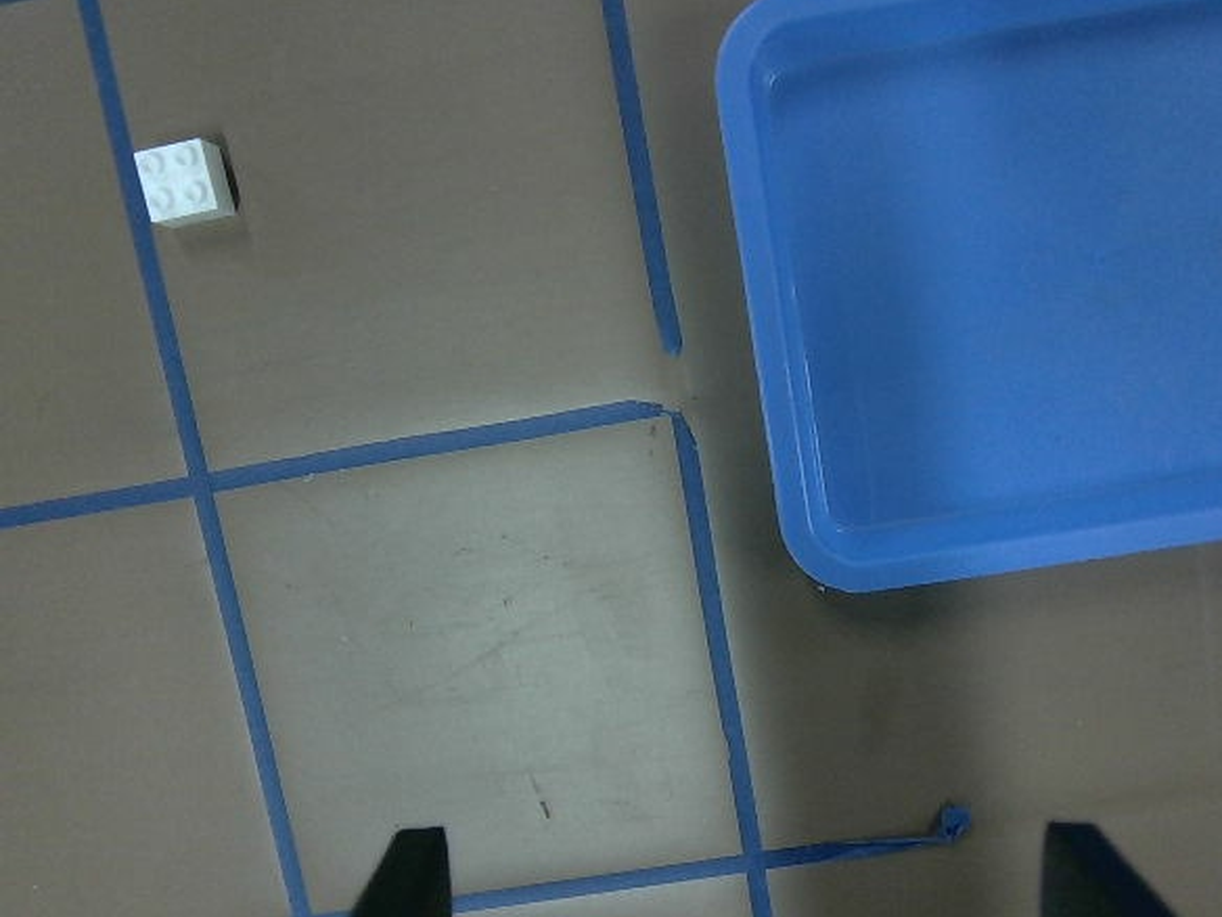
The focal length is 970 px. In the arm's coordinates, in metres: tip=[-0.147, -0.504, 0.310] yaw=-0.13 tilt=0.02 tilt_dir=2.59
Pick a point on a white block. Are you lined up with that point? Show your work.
White block: at (183, 179)
Spot straight below the gripper: (720, 537)
Offset right in the image ≈ -0.241 m
Offset up in the image ≈ 0.173 m
Image right, in the arm's axes = (cos(yaw), sin(yaw)) = (cos(-0.13), sin(-0.13)) = (0.992, -0.130)
Image up, in the arm's axes = (-sin(yaw), cos(yaw)) = (0.130, 0.992)
Move = offset right × image right + offset up × image up = -0.241 × (0.992, -0.130) + 0.173 × (0.130, 0.992) = (-0.217, 0.203) m
Goal = tip + move = (-0.147, -0.504) + (-0.217, 0.203) = (-0.364, -0.301) m
Distance to move = √((-0.217)² + 0.203²) = 0.297 m
Lined up (within 0.02 m)? 0.297 ≥ 0.02, so no
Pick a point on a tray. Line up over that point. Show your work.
Tray: at (1038, 220)
Spot straight below the gripper: (720, 537)
Offset right in the image ≈ 0.150 m
Offset up in the image ≈ 0.148 m
Image right, in the arm's axes = (cos(yaw), sin(yaw)) = (cos(-0.13), sin(-0.13)) = (0.992, -0.130)
Image up, in the arm's axes = (-sin(yaw), cos(yaw)) = (0.130, 0.992)
Move = offset right × image right + offset up × image up = 0.150 × (0.992, -0.130) + 0.148 × (0.130, 0.992) = (0.168, 0.127) m
Goal = tip + move = (-0.147, -0.504) + (0.168, 0.127) = (0.021, -0.377) m
Distance to move = √(0.168² + 0.127²) = 0.211 m
Lined up to begin with (within 0.02 m)? 0.211 ≥ 0.02, so no
